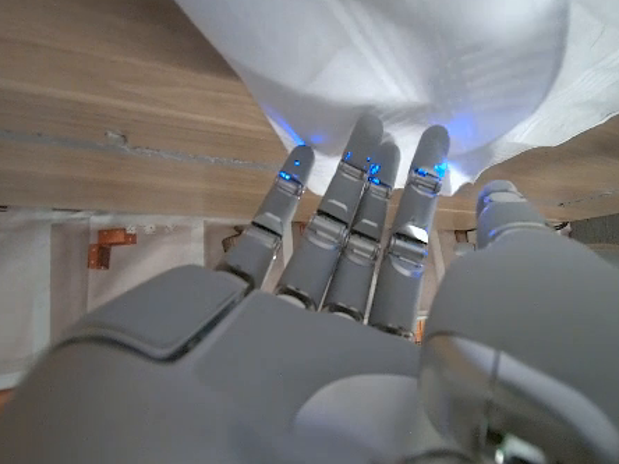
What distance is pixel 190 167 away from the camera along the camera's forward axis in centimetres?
33.6

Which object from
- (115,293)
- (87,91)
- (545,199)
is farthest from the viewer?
(115,293)

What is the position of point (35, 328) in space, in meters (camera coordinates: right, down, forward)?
(-0.369, 0.123, 0.485)

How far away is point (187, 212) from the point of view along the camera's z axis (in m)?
0.523

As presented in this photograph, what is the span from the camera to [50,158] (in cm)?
31.8

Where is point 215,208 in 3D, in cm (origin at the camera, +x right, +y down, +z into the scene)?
(-13.8, -3.3, 49.9)

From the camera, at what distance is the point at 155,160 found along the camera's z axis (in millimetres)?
319

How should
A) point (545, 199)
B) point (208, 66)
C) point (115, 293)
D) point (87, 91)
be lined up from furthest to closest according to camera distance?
point (115, 293) → point (545, 199) → point (87, 91) → point (208, 66)

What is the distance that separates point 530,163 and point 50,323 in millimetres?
650

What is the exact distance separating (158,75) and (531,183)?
0.417 metres

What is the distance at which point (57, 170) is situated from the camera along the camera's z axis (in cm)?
35.0

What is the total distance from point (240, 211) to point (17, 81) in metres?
0.318

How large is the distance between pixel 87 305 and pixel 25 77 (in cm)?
38.4

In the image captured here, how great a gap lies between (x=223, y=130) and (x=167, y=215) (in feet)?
1.086

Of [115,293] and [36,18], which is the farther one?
[115,293]

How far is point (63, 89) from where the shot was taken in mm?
215

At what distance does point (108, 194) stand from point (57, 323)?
0.202m

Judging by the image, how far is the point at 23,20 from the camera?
0.163 meters

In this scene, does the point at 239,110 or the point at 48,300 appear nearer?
the point at 239,110

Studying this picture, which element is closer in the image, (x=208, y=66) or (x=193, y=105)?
(x=208, y=66)

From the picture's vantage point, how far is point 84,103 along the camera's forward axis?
8.96 inches

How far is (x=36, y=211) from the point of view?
1.655 ft

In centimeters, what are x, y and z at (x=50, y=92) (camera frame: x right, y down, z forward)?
(-15.5, -7.8, 21.8)
